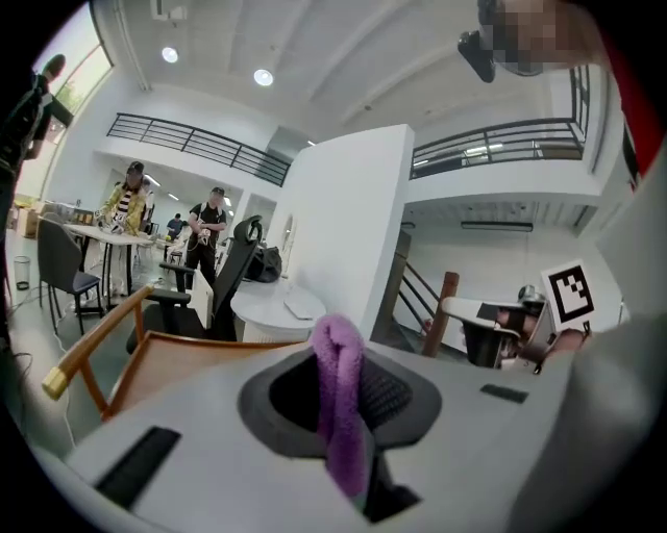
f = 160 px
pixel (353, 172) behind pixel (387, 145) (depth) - 9.9 inches
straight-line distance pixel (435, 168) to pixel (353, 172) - 74.2 inches
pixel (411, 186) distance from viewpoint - 84.3 inches
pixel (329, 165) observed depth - 60.0 inches
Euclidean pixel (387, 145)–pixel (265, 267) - 44.4 inches
